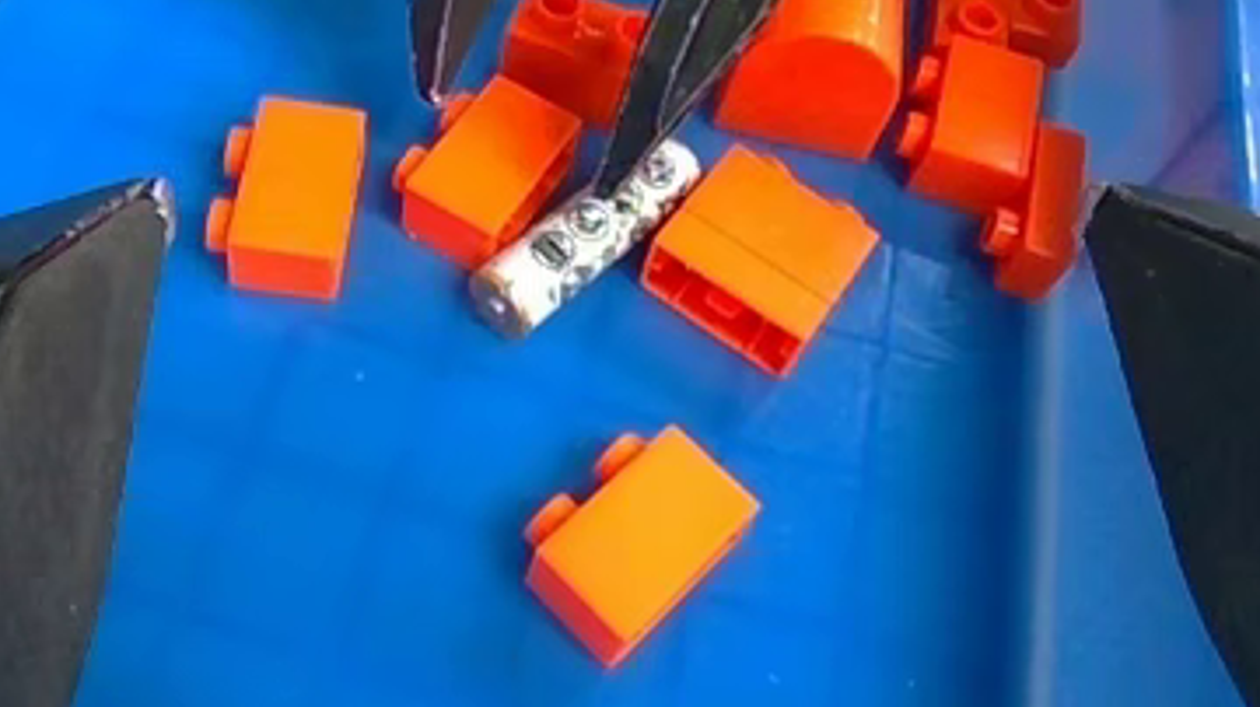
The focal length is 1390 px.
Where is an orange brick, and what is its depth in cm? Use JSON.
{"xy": [624, 558], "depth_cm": 19.3}
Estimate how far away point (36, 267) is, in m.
0.078
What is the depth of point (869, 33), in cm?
23.6
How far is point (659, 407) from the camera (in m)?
0.222
